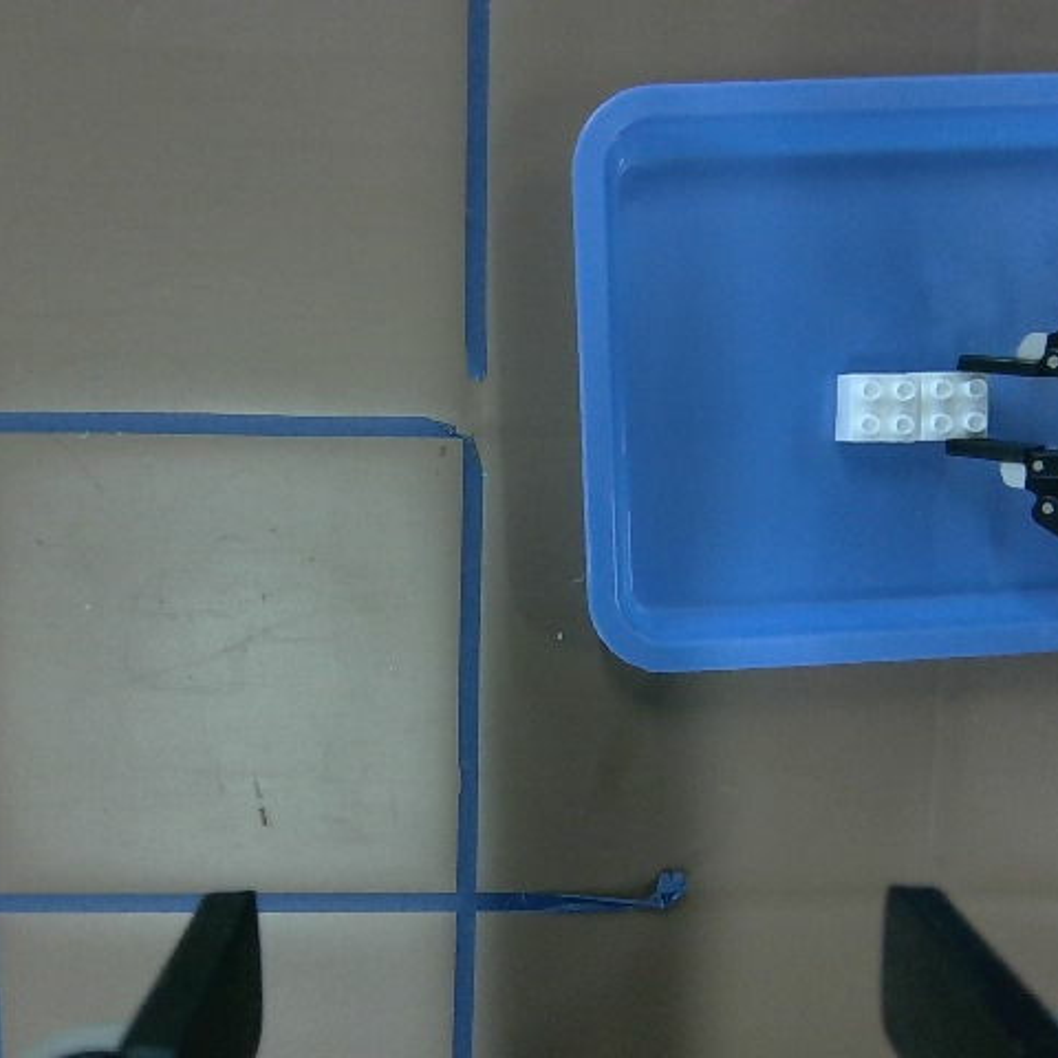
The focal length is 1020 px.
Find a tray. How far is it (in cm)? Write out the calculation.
Pixel: (783, 236)
Opposite edges: (883, 81), (899, 658)
Size in pixels = sqrt((899 - 883)**2 + (658 - 81)**2) = 577 px
Actual size ~ 26.5 cm
Distance = focal length * actual size / size in pixels = 1020 * 26.5 / 577 = 46.8 cm
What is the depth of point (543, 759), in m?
0.516
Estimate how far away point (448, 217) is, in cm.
48.9
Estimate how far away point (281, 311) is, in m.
0.491
